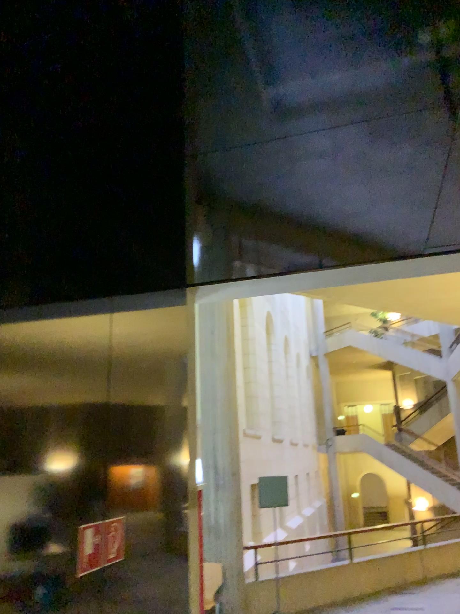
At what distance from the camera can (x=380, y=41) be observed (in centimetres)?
125

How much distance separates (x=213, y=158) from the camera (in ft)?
5.98

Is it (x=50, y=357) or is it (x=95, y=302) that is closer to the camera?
(x=50, y=357)

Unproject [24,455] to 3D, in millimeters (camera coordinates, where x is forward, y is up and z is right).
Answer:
(1382, -421, -556)

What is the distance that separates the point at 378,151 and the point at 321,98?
361 millimetres

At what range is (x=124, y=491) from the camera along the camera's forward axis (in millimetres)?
1887

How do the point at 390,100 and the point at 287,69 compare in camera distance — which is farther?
the point at 390,100

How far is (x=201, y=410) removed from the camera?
2.86 meters

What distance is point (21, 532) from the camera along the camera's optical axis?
1.35m

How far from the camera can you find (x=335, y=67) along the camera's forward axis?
4.39ft

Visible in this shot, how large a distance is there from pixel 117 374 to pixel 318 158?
1095 millimetres

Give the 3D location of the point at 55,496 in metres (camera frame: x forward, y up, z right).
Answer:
(1.49, -0.57, -0.51)

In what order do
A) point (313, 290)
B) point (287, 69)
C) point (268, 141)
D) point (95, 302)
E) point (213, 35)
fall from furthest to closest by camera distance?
point (313, 290), point (95, 302), point (268, 141), point (287, 69), point (213, 35)

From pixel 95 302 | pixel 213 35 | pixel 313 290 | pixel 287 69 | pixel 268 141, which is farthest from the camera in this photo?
pixel 313 290

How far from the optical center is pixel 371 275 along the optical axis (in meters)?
2.90

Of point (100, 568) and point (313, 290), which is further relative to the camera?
point (313, 290)

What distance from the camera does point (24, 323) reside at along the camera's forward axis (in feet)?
4.76

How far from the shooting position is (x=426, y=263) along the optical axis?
2.69 metres

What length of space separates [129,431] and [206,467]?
0.90 meters

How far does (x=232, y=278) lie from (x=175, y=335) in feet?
2.05

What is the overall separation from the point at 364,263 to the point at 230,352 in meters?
0.92

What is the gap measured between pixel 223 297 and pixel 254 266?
0.27 meters

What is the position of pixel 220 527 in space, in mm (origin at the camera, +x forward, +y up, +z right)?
(2689, -1198, -45)
